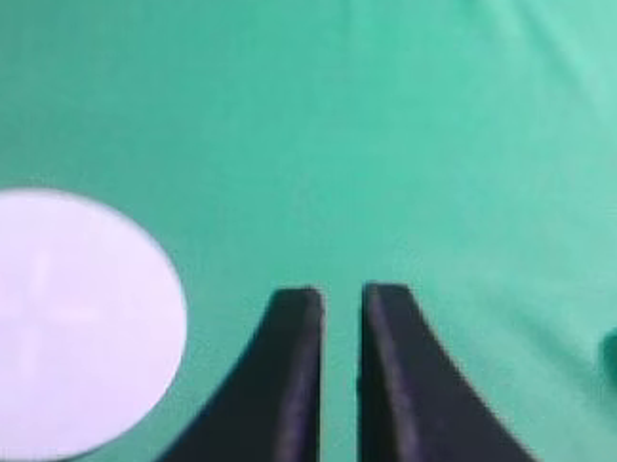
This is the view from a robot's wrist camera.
Comparing the point at x=82, y=428 and the point at x=429, y=105, the smaller distance from the camera belongs to the point at x=82, y=428.
From the viewpoint of this photo, the point at x=145, y=352 is 0.379 m away.
As the crow flies, the point at x=2, y=105 to the point at x=494, y=276 is 0.250 m.
In camera coordinates, the point at x=494, y=276 has a depth of 0.443 m.
